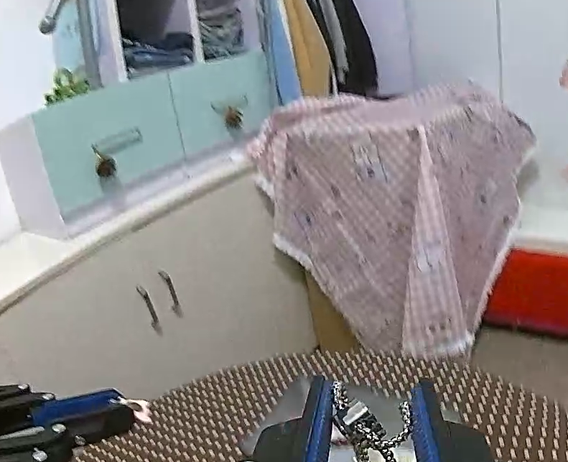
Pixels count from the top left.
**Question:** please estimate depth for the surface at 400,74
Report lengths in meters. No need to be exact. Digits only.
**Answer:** 1.56

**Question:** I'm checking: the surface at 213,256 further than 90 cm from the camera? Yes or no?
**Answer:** Yes.

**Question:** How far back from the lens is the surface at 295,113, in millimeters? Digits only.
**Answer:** 1251

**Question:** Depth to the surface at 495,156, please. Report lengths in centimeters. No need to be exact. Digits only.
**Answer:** 122

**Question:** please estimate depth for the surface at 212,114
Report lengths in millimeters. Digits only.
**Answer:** 1189

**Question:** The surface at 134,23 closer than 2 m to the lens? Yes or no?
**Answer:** Yes.

